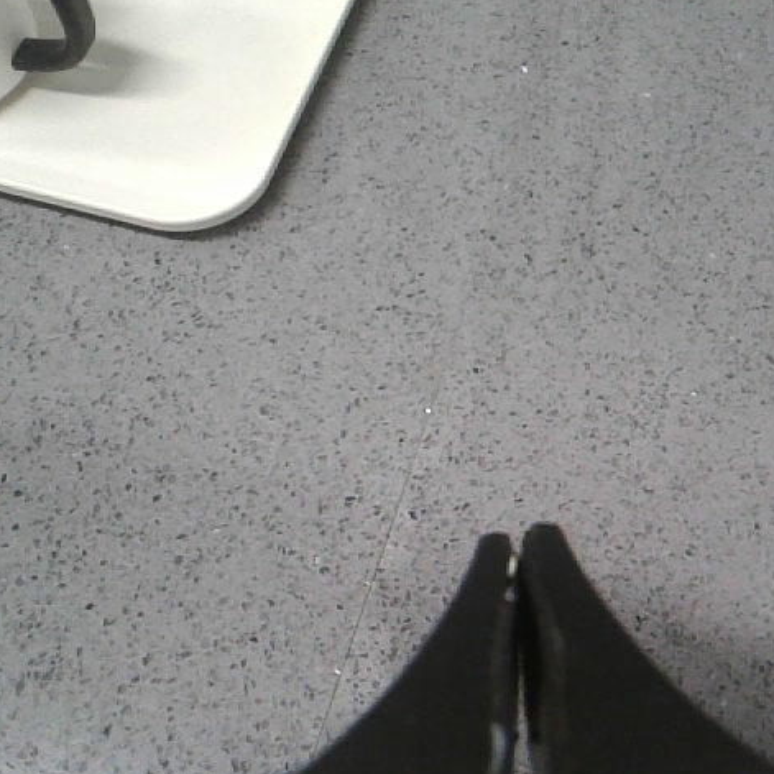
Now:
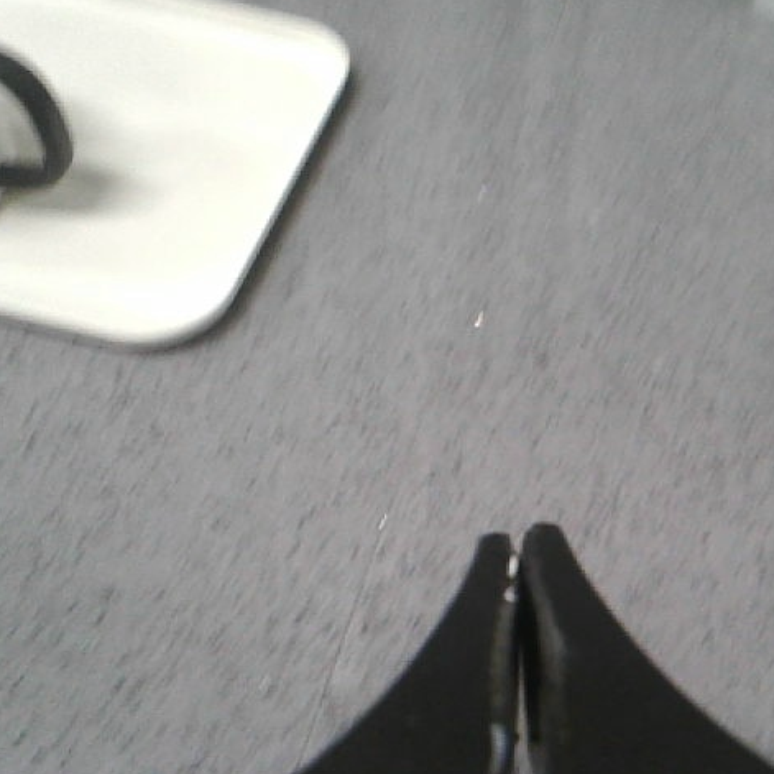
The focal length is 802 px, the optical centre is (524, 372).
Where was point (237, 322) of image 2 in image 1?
[274, 206]
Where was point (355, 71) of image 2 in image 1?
out of view
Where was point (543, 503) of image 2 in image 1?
[589, 396]
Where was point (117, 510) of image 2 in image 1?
[167, 394]
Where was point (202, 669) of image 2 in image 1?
[256, 548]
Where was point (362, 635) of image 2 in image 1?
[411, 517]
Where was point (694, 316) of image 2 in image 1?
[752, 202]
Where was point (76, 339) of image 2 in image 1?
[117, 223]
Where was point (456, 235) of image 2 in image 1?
[500, 116]
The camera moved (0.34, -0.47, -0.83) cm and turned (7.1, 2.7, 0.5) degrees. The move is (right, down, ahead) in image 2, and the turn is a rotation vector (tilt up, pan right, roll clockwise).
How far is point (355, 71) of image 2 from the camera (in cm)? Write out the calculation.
Match in image 1: out of view, so can't triangulate
Depth by eye ≈ 45.7 cm
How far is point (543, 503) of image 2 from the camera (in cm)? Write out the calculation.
Match in image 1: (589, 396)
Lens distortion: small
Without the rotation = (589, 396) rotated by (-7.1, -2.7, -0.5) degrees = (552, 496)
Disparity in x = 552 - 543 = 9 px, too small to triangulate
Depth by eye ≈ 30.6 cm
